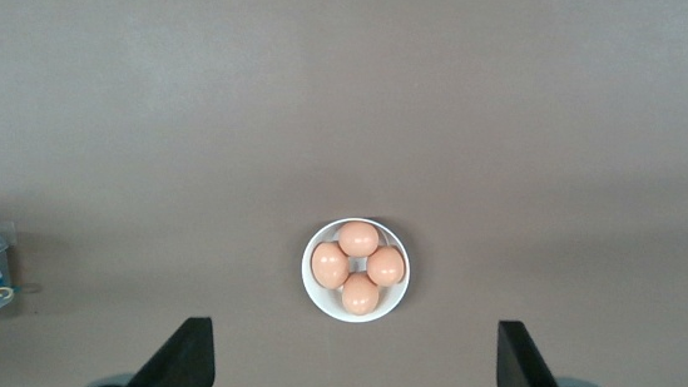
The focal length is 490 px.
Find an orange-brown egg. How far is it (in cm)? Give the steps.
Location: (384, 266)
Opposite edges: (385, 247), (385, 286)
Span in pixels = 286 - 247 = 39 px
Physical span: about 4.1 cm
Depth = focal length * physical span / span in pixels = 490 * 4.1 / 39 = 51.5 cm
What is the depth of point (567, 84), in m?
0.55
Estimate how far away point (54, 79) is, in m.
0.56
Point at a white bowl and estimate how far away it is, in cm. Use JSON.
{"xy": [328, 299], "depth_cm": 54.5}
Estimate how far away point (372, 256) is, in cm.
53.1
